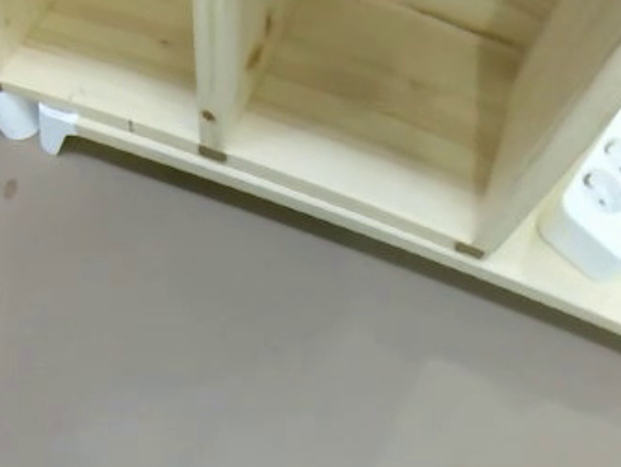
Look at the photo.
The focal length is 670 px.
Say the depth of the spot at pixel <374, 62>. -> I'd estimate 20.0 inches.
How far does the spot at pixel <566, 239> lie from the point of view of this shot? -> Somewhere near 18.2 inches.
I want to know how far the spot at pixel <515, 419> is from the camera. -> 18.5 inches or so.
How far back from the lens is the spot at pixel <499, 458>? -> Around 17.9 inches.
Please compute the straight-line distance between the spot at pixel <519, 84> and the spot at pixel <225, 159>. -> About 9.0 inches apart.
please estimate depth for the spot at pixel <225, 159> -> Close to 18.4 inches.
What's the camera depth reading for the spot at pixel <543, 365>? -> 19.3 inches, roughly.
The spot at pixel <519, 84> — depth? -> Roughly 19.3 inches.
